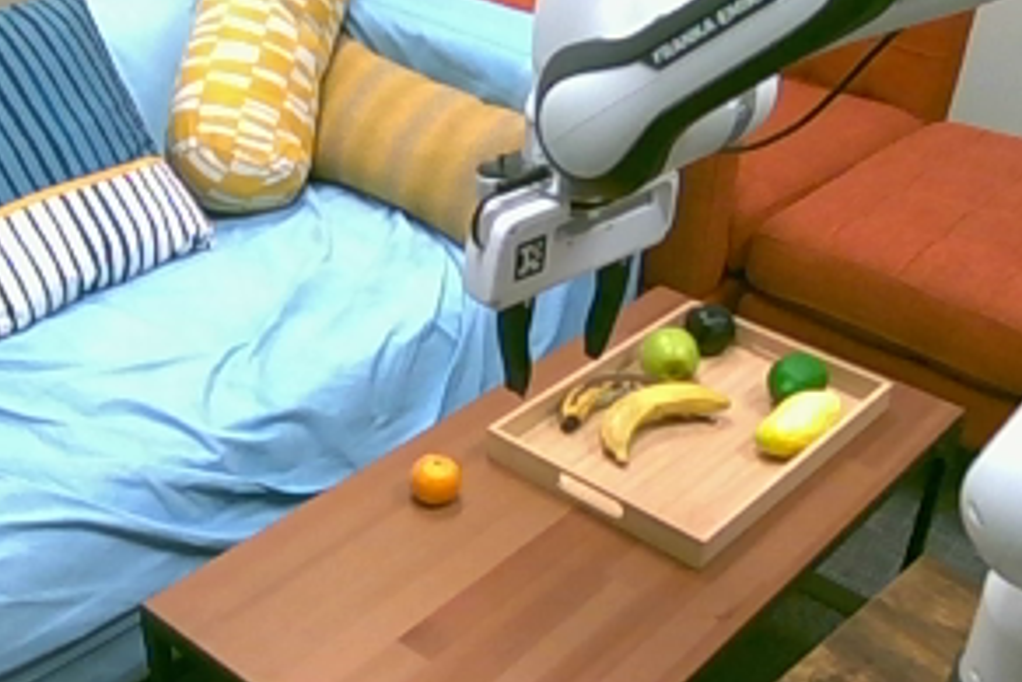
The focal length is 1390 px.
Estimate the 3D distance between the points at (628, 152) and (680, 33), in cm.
7.8
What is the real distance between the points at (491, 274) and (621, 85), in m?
0.208
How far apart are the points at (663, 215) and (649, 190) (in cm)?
3.0
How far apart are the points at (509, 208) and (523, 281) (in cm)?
5.9
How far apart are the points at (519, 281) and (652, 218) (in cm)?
14.2
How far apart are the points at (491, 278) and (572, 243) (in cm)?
8.1
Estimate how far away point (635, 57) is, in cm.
81.1
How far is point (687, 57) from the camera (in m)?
0.791
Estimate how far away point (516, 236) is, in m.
0.993
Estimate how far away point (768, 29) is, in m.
0.757
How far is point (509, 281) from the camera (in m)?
1.013
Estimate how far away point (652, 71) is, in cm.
80.7
